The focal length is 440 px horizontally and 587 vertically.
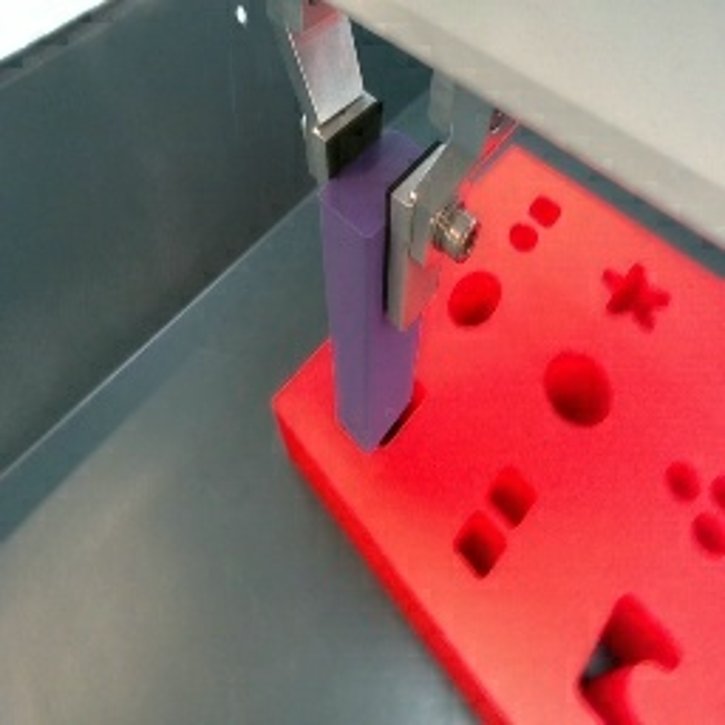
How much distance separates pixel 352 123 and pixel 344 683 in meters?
0.203

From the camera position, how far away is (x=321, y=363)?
25.3 centimetres

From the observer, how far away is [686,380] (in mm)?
234

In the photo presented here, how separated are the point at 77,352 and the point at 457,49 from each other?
30.5cm

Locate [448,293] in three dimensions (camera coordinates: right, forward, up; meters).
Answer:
(0.057, 0.269, 0.032)

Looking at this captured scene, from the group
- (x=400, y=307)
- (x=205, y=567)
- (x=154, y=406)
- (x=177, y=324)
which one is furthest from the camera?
(x=177, y=324)

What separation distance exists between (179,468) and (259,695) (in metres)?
0.115

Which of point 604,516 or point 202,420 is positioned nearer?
point 604,516

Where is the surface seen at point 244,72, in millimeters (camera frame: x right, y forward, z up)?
(-79, 316, 157)

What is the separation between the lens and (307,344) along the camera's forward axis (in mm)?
320

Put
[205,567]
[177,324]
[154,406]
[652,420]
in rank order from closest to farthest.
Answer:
[652,420] < [205,567] < [154,406] < [177,324]

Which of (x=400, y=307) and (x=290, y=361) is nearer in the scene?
(x=400, y=307)

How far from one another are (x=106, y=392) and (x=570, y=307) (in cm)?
31.1

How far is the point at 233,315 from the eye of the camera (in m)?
0.335

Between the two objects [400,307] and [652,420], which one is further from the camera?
[652,420]

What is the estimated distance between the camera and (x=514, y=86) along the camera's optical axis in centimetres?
7.1

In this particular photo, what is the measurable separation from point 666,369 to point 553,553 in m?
0.106

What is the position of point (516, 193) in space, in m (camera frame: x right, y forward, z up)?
(0.111, 0.301, 0.087)

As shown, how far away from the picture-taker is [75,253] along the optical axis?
278mm

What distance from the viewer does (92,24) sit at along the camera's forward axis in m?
0.250

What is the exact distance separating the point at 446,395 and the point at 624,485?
0.300 feet

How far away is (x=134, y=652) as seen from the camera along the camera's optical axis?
0.239 metres

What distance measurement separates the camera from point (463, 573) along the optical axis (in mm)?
200
